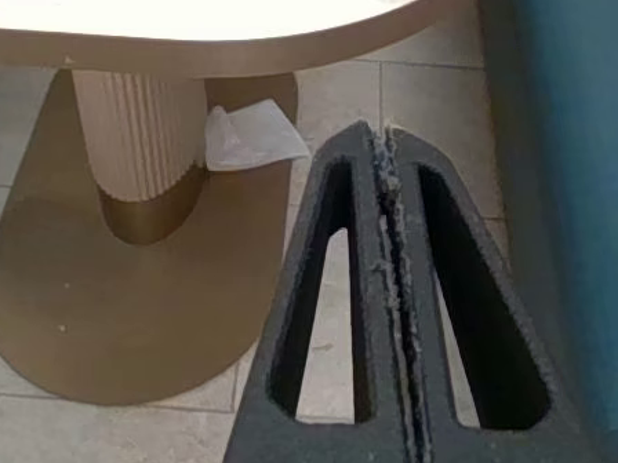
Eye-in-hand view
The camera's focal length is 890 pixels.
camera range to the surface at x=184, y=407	1048 millimetres
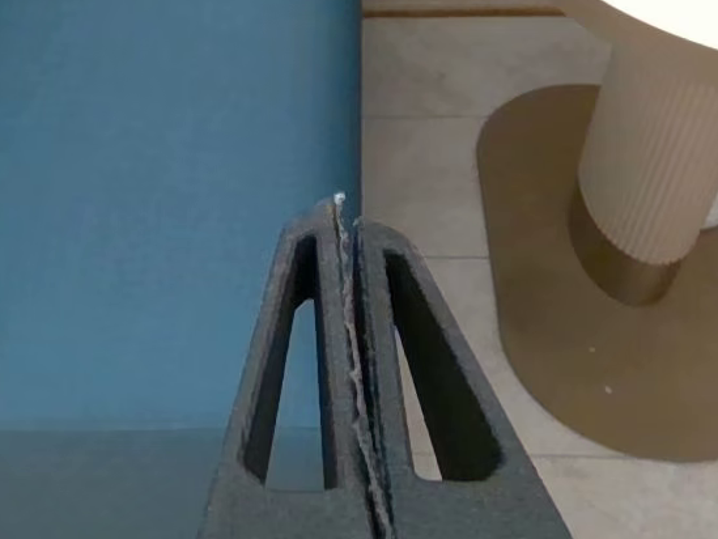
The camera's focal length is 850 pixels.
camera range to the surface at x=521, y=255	1313 millimetres
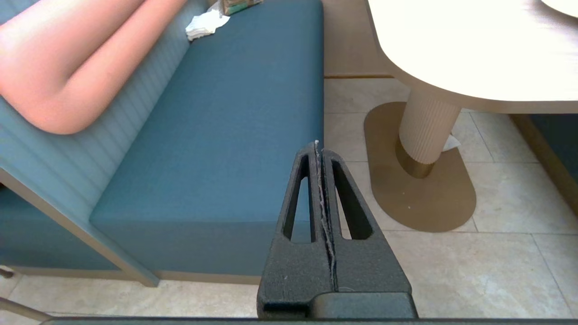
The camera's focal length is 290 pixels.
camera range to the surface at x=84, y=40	553 millimetres
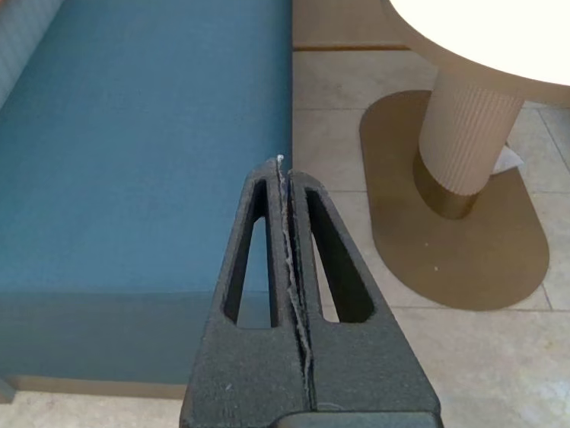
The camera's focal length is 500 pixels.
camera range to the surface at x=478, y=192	1205 millimetres
